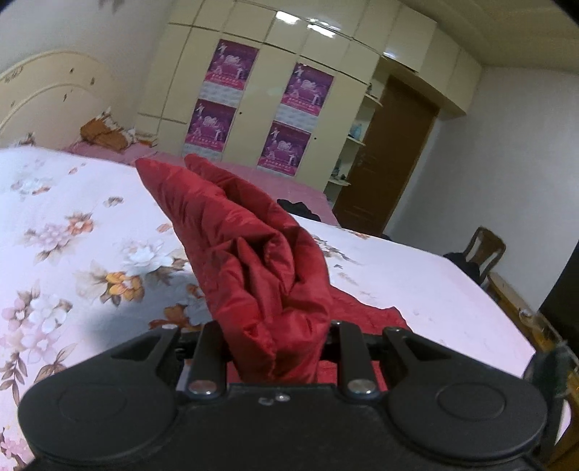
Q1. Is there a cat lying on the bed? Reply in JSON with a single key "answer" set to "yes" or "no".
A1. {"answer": "no"}

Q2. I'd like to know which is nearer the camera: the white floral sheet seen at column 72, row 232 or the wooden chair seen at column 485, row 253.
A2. The white floral sheet

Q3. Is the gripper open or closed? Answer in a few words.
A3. closed on the cloth

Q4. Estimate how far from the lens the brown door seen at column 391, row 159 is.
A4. About 3.04 meters

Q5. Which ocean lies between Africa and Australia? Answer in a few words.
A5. the Indian Ocean

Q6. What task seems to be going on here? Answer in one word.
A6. folding

